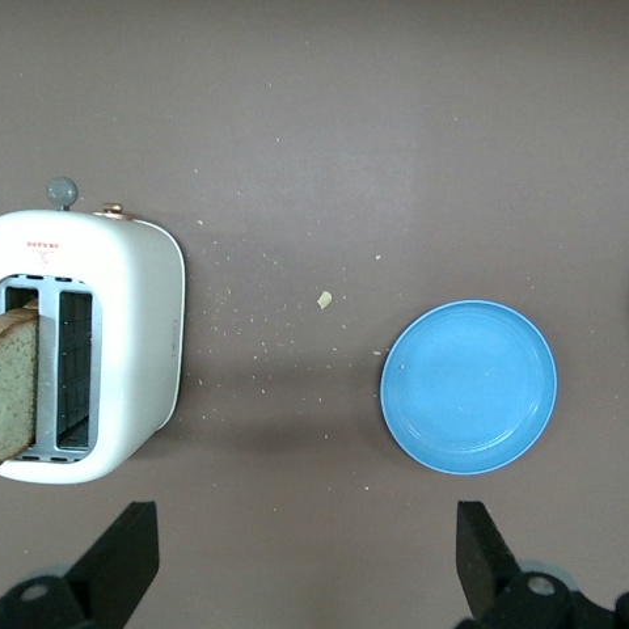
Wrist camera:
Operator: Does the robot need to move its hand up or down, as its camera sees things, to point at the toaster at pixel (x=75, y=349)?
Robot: up
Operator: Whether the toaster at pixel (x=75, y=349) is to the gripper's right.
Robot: nope
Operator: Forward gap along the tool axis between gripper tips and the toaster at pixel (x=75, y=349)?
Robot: 0.274 m
